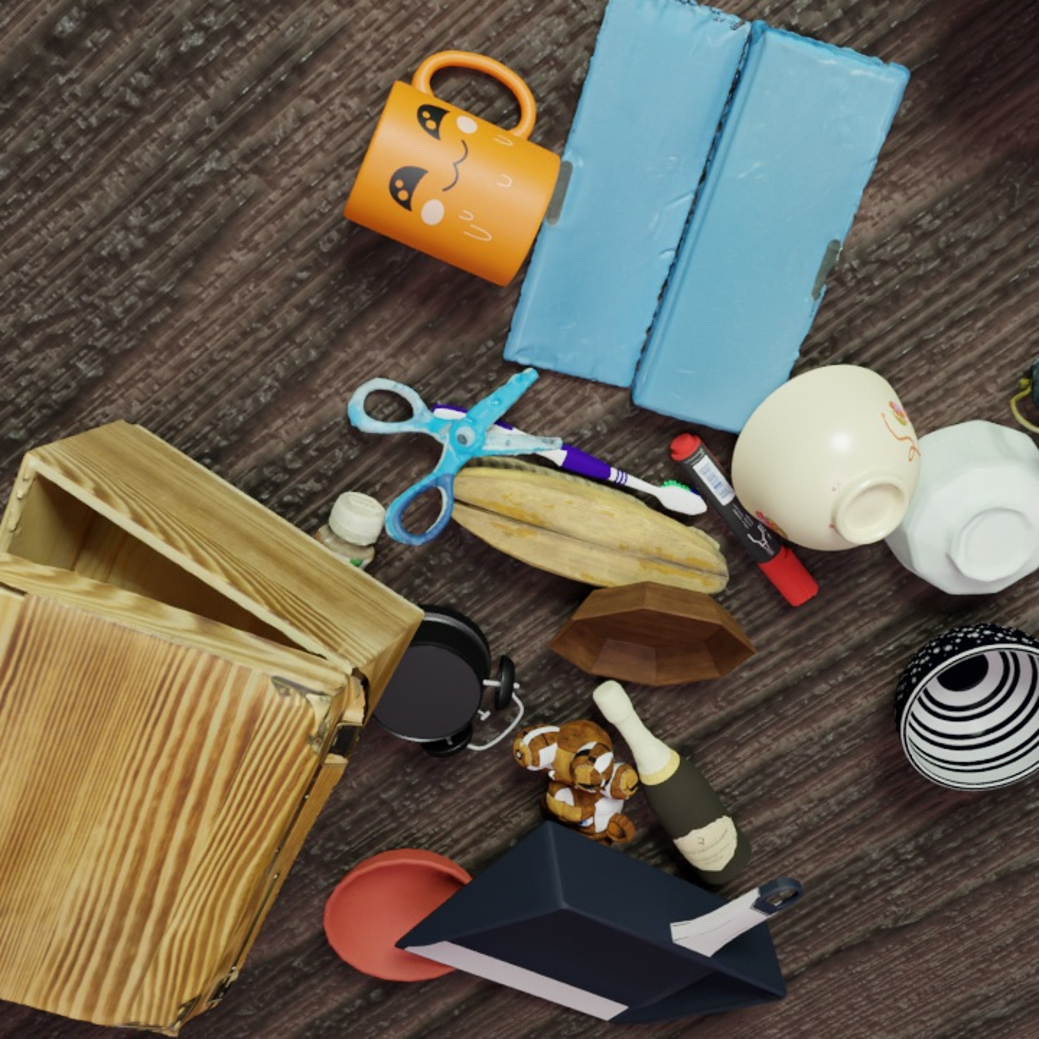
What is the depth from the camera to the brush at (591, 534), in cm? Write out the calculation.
Edge pixels: (454, 489), (728, 580)
True size across the line of sight ~ 18.5 cm
Size in pixels = sqrt((728 - 454)**2 + (580 - 489)**2) = 289 px
Focal length ~ 1320 px
Distance from the camera = focal length * true size / size in pixels = 1320 * 18.5 / 289 = 84.5 cm
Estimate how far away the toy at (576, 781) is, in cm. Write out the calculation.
Edge pixels: (537, 726), (627, 843)
True size across the line of sight ~ 10.4 cm
Size in pixels = sqrt((627 - 537)**2 + (843 - 726)**2) = 148 px
Distance from the camera = focal length * true size / size in pixels = 1320 * 10.4 / 148 = 92.8 cm
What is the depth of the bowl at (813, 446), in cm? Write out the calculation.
Edge pixels: (731, 458), (920, 457)
True size across the line of sight ~ 11.5 cm
Size in pixels = sqrt((920 - 731)**2 + (458 - 457)**2) = 189 px
Distance from the camera = focal length * true size / size in pixels = 1320 * 11.5 / 189 = 80.3 cm
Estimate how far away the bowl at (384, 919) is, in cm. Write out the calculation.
Edge pixels: (338, 882), (469, 881)
True size across the line of sight ~ 9.8 cm
Size in pixels = sqrt((469 - 338)**2 + (882 - 881)**2) = 131 px
Distance from the camera = focal length * true size / size in pixels = 1320 * 9.8 / 131 = 98.7 cm
